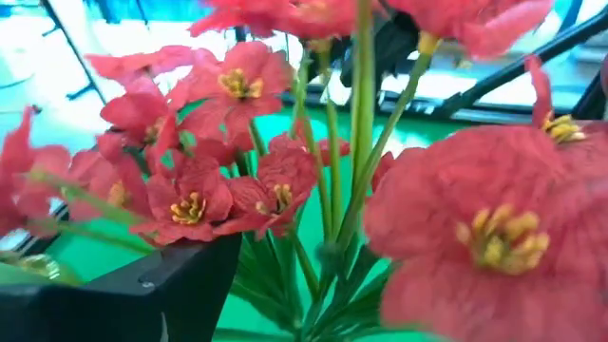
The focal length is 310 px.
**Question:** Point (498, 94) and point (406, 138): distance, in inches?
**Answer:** Around 9.8 in.

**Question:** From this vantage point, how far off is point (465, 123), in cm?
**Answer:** Estimated at 58.1 cm.

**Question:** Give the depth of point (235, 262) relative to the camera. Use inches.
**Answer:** I'd say 3.9 in.

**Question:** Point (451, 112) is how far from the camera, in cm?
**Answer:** Close to 58.8 cm.

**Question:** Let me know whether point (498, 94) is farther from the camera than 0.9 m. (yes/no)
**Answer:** No

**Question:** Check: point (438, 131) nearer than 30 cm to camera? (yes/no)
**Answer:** No

